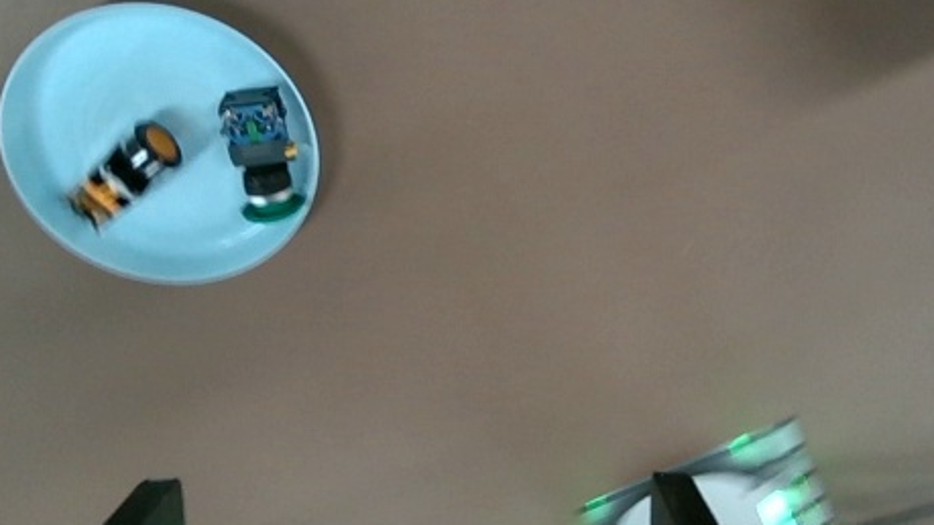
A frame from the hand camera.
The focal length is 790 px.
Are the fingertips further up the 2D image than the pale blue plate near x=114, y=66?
No.
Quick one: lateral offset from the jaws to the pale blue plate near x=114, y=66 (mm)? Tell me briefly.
For the pale blue plate: 201 millimeters to the left.
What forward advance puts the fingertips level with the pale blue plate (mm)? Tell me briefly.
309 millimeters from the fingertips.
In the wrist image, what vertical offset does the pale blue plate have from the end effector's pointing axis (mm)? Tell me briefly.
About 110 millimeters up.
